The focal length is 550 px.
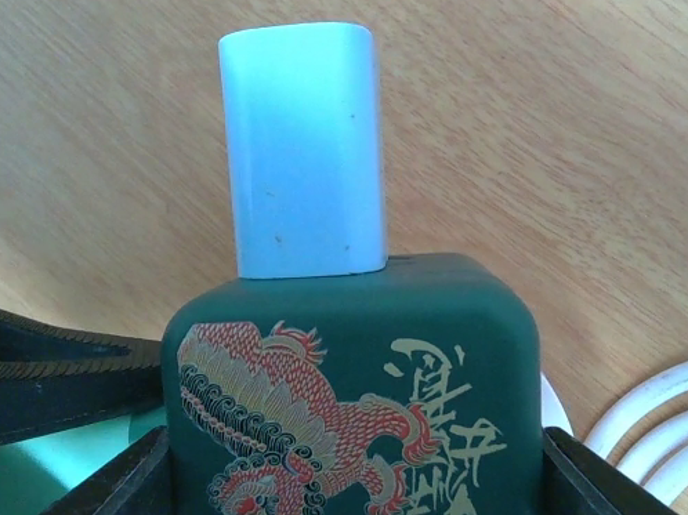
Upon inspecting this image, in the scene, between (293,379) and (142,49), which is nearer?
(293,379)

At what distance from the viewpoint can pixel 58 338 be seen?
111 millimetres

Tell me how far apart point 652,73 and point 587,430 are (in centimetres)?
10.3

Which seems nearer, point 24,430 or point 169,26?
point 24,430

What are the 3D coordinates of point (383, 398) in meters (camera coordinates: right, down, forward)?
(0.006, 0.020, 0.076)

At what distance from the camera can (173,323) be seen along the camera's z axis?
81mm

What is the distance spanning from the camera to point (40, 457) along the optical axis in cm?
10.2

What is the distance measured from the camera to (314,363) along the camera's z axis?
7.7 cm

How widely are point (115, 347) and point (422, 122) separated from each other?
10.3 centimetres

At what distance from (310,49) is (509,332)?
55 mm

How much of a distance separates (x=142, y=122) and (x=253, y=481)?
13.5 cm

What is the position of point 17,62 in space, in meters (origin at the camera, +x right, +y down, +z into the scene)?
(-0.110, -0.066, 0.184)

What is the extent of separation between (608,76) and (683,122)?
0.94 inches

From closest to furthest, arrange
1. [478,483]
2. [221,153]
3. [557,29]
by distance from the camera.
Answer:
[478,483], [557,29], [221,153]

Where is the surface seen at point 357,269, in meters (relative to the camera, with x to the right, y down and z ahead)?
(0.002, 0.002, 0.092)

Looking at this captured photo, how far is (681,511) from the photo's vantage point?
154 millimetres

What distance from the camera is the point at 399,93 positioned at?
0.528 feet

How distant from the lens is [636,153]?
0.150 metres

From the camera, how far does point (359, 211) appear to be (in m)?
0.092

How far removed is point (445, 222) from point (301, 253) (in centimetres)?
8.0

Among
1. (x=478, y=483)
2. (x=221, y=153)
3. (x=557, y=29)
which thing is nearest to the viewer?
(x=478, y=483)

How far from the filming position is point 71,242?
185 millimetres

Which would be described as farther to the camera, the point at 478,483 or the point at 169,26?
the point at 169,26
